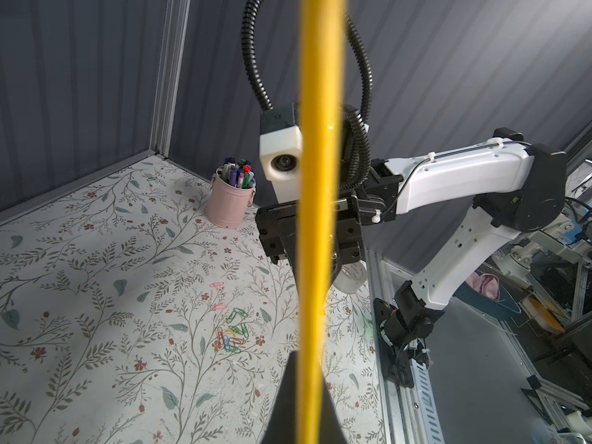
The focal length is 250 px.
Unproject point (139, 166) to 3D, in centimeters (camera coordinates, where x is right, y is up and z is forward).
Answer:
(-41.0, 13.6, 66.2)

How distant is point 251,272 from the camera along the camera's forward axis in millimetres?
557

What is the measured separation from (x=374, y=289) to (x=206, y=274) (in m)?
0.45

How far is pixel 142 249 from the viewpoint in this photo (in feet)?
1.60

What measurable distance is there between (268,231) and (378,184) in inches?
6.14

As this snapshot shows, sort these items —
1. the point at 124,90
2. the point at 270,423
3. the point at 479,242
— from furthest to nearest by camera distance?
the point at 124,90 > the point at 479,242 > the point at 270,423

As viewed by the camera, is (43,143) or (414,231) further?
(414,231)

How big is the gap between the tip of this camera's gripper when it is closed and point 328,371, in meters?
0.42

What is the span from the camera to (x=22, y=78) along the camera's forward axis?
38.9 cm

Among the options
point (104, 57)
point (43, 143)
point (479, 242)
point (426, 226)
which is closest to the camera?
point (479, 242)

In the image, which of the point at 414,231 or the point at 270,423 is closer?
the point at 270,423

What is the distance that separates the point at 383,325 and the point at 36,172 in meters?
0.77

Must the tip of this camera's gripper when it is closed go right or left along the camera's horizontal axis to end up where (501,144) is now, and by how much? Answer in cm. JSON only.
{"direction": "right", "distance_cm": 27.9}

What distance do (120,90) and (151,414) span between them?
60.8cm

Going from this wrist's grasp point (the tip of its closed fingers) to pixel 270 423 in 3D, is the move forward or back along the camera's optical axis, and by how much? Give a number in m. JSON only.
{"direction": "back", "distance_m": 0.032}

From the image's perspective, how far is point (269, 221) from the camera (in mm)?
253

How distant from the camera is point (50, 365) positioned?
313 mm

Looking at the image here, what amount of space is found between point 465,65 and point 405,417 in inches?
27.98

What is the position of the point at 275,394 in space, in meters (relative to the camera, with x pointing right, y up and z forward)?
(-0.032, -0.256, 0.395)

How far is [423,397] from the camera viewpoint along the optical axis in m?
0.50

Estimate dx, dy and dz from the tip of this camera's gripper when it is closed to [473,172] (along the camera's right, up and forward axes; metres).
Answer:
(0.230, 0.111, 0.226)

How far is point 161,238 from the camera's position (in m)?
0.52

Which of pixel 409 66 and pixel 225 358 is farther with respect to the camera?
pixel 409 66

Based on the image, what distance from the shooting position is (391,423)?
43.7 centimetres

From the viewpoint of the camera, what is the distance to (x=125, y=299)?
1.335 feet

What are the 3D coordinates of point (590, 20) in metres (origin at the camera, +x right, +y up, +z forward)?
(0.606, 0.388, 0.499)

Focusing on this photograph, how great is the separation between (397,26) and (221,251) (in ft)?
2.03
